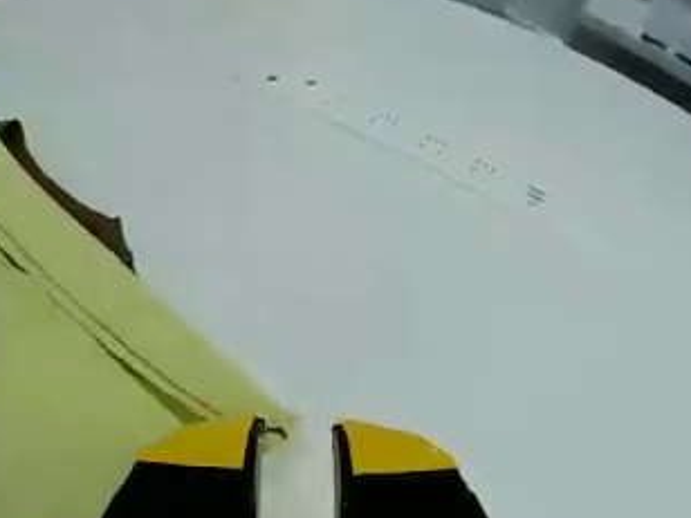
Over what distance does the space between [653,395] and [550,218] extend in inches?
5.65

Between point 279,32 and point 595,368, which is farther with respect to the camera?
point 279,32

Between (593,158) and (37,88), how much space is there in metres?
0.493

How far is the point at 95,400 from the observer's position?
0.145 m

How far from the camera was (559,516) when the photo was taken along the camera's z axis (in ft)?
0.526

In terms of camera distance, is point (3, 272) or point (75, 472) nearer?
point (75, 472)

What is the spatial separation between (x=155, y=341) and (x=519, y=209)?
244 mm

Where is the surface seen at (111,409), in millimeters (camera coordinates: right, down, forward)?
(-79, 55, 145)

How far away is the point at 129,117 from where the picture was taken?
0.957 ft

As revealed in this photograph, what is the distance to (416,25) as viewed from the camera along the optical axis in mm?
589

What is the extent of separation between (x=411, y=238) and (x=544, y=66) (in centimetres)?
48.1

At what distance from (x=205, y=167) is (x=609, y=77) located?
69.9 centimetres

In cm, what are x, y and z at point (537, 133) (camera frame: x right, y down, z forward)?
(18.2, -11.1, 40.6)

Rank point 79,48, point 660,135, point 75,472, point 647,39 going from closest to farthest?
point 75,472, point 79,48, point 660,135, point 647,39

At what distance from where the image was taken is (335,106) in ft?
1.170

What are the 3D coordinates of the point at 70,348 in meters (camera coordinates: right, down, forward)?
(-0.102, 0.037, 0.156)

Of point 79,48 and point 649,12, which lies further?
point 649,12

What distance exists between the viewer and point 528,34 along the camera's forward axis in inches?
28.23

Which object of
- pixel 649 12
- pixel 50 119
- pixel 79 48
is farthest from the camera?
pixel 649 12

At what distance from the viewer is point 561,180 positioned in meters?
0.352

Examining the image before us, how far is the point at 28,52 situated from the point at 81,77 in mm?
95

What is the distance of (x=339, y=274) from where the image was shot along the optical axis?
9.14 inches

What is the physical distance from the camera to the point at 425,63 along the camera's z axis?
1.558 feet
